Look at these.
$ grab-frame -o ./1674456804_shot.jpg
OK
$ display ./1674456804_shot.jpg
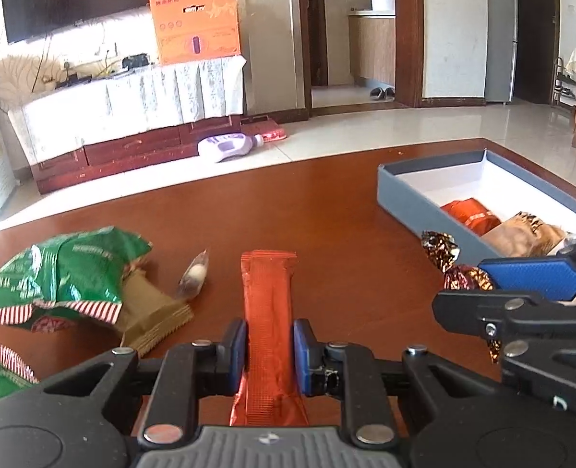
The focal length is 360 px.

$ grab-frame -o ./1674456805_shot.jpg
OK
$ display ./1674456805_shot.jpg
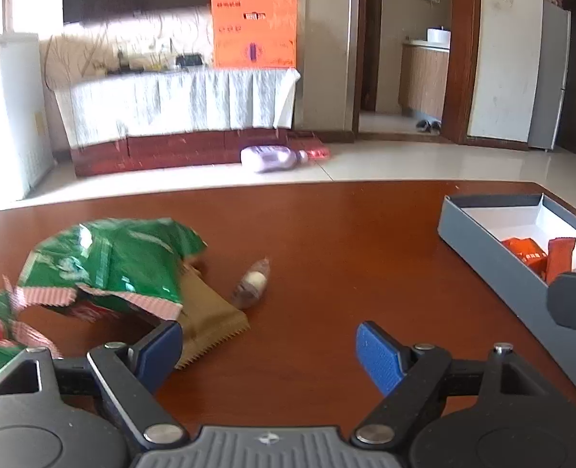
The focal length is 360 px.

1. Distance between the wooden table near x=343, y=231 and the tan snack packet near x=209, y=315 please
0.6 ft
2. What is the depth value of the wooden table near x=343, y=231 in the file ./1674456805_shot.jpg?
1.2 ft
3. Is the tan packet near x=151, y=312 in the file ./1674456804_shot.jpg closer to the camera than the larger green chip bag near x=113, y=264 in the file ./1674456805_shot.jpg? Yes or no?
No
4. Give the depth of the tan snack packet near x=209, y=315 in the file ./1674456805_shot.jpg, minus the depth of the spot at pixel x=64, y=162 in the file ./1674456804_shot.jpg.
-4.5 ft
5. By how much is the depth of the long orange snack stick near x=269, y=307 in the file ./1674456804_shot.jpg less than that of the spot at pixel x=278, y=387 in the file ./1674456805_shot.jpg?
0.1 ft
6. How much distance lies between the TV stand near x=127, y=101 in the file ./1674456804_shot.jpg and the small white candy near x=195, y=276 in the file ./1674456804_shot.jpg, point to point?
5.3 ft
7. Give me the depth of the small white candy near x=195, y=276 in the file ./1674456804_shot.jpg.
0.9 ft
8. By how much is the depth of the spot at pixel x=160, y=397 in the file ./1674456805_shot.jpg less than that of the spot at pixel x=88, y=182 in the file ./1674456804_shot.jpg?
4.9 ft
